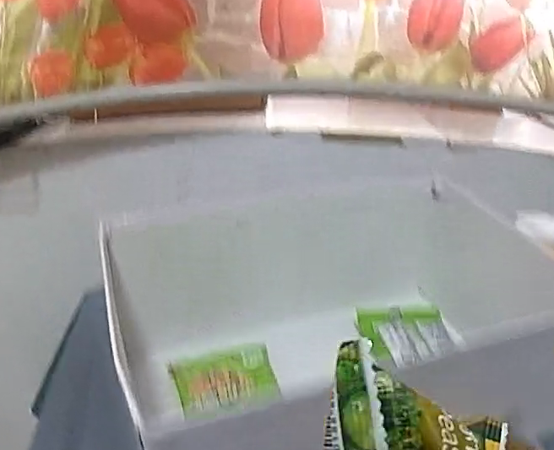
closer: the spot at pixel [415, 221] or the spot at pixel [56, 252]:
the spot at pixel [415, 221]
spatial distance the spot at pixel [168, 28] to the spot at pixel [105, 337]:
0.286 m
the spot at pixel [105, 337] z-depth:
0.431 m
